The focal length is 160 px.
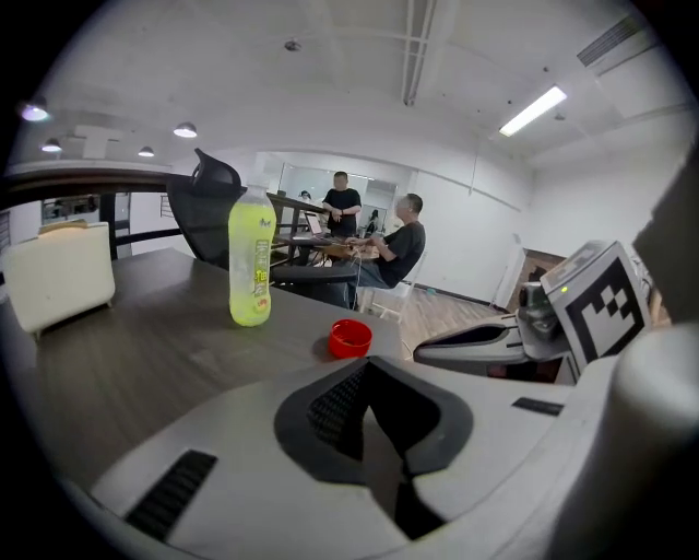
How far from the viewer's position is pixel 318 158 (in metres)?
3.276

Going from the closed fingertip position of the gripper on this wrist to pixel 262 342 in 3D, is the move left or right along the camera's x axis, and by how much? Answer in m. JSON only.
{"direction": "left", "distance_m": 0.141}

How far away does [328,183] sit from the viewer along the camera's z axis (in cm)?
391.4

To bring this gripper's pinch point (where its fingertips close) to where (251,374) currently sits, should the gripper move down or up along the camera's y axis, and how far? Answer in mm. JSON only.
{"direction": "down", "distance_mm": 53}

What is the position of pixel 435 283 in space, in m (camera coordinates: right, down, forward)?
(1.346, 0.144, 2.908)

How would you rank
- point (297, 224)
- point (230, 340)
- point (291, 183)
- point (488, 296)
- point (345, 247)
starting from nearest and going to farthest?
point (230, 340), point (345, 247), point (297, 224), point (488, 296), point (291, 183)

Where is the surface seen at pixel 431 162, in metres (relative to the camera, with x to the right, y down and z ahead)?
(1.131, -1.859, 2.263)

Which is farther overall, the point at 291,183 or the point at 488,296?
the point at 291,183

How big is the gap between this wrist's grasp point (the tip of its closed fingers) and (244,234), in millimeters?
189

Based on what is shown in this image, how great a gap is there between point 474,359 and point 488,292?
11.886 ft

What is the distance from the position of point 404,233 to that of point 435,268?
74.14 inches

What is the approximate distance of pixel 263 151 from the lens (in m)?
2.460

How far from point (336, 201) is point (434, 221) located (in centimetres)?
168.8

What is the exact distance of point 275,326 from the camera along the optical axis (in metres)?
0.228

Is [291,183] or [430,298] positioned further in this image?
[291,183]

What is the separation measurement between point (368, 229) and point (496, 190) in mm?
3115

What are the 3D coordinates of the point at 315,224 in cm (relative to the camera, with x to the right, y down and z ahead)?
(-41.6, -45.2, 138.0)

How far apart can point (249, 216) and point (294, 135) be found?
3.401 meters

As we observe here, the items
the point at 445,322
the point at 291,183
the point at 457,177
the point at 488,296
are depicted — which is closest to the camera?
the point at 445,322

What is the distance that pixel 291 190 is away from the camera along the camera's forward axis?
4004mm

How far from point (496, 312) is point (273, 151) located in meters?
5.287

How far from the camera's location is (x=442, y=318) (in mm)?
1994

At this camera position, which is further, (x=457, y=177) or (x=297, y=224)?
(x=457, y=177)

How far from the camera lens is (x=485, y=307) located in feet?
9.019

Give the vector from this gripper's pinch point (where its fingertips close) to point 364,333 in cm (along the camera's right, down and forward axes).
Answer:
(-0.5, 3.2, 12.9)

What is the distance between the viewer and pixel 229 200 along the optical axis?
59.8cm

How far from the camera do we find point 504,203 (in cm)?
234.1
